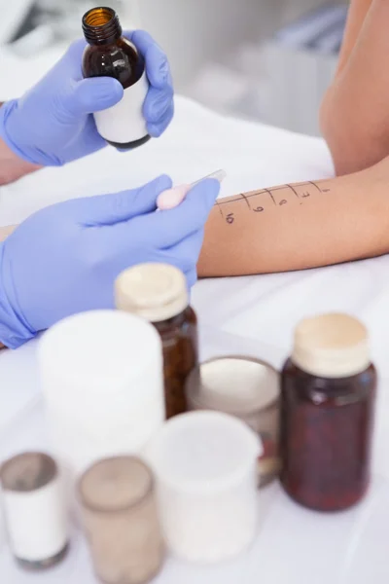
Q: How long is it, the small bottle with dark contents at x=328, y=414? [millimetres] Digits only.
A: 103
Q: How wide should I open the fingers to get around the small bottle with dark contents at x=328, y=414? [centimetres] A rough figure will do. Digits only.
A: 5
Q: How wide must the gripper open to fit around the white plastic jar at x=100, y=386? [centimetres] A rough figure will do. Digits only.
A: 6
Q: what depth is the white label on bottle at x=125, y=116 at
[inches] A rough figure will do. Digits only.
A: 33
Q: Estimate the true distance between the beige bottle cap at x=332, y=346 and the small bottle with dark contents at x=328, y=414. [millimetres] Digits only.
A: 36
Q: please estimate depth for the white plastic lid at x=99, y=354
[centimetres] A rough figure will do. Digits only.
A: 56
